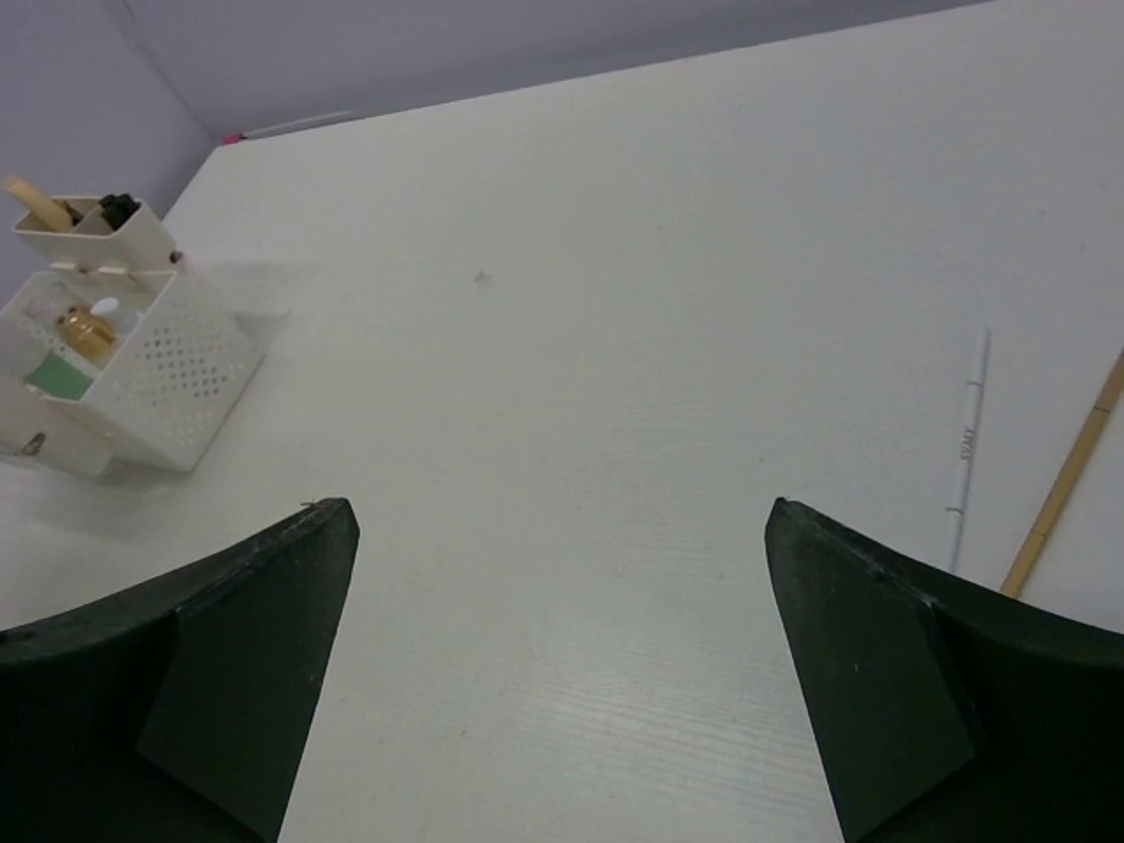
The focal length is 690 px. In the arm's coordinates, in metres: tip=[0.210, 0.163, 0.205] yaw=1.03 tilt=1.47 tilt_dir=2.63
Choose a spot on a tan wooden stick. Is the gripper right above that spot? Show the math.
Tan wooden stick: pixel (1051, 510)
Spot straight below the gripper: (720, 717)
Gap right in the image ~ 0.158 m
Gap up in the image ~ 0.075 m
Image right, in the arm's axes = (cos(yaw), sin(yaw)) = (cos(1.03), sin(1.03)) = (0.515, 0.857)
Image up, in the arm's axes = (-sin(yaw), cos(yaw)) = (-0.857, 0.515)
Move = gap right * image right + gap up * image up = 0.158 * (0.515, 0.857) + 0.075 * (-0.857, 0.515) = (0.017, 0.174) m
New position = tip + move = (0.210, 0.163) + (0.017, 0.174) = (0.227, 0.337) m
Distance to move = sqrt(0.017**2 + 0.174**2) = 0.175 m
Lined up (within 0.02 m)? 0.175 >= 0.02, so no
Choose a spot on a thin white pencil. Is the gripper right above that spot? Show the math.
Thin white pencil: pixel (954, 513)
Spot straight below the gripper: (720, 717)
Gap right in the image ~ 0.119 m
Gap up in the image ~ 0.081 m
Image right, in the arm's axes = (cos(yaw), sin(yaw)) = (cos(1.03), sin(1.03)) = (0.515, 0.857)
Image up, in the arm's axes = (-sin(yaw), cos(yaw)) = (-0.857, 0.515)
Move = gap right * image right + gap up * image up = 0.119 * (0.515, 0.857) + 0.081 * (-0.857, 0.515) = (-0.008, 0.144) m
New position = tip + move = (0.210, 0.163) + (-0.008, 0.144) = (0.202, 0.307) m
Distance to move = sqrt((-0.008)**2 + 0.144**2) = 0.144 m
Lined up (within 0.02 m)? 0.144 >= 0.02, so no
